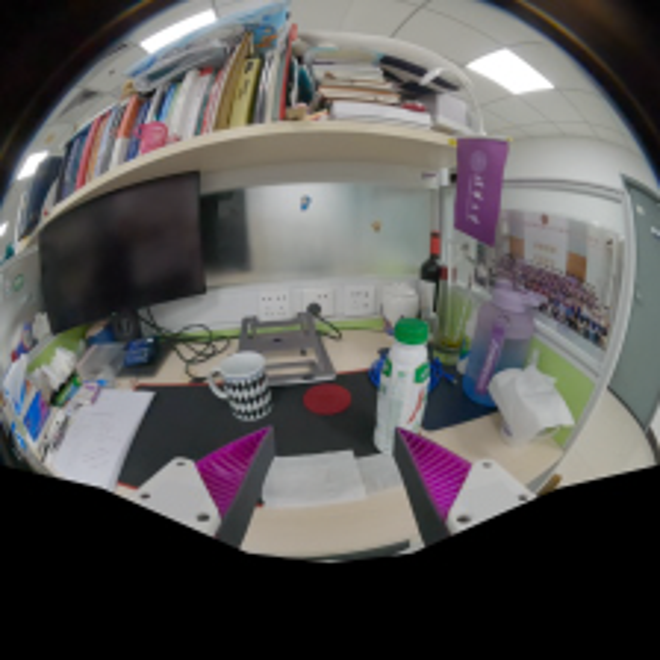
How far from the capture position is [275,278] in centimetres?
69.5

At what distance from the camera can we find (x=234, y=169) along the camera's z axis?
542 millimetres

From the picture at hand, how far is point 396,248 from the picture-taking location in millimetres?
708

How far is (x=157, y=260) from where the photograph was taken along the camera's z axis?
20.28 inches

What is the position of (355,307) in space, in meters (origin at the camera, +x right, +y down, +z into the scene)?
(0.066, -0.058, 0.721)

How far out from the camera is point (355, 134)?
1.171 ft

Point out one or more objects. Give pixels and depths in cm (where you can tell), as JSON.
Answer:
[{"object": "dark mesh cup", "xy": [246, 387]}, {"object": "white bottle", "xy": [405, 393], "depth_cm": 29.2}, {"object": "desk", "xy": [340, 520], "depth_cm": 25.1}]

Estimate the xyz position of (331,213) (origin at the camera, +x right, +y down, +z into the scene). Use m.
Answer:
(-0.001, -0.308, 0.644)

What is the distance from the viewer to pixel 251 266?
672 millimetres

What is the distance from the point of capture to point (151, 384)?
1.603 feet

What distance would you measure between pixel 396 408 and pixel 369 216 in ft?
1.78

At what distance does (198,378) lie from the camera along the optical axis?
519mm

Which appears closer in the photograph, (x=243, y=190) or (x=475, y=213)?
(x=475, y=213)

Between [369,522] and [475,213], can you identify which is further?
[475,213]

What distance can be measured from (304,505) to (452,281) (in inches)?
22.17

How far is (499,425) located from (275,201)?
720mm

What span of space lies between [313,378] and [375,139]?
493 millimetres

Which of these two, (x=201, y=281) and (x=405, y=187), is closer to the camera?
(x=201, y=281)
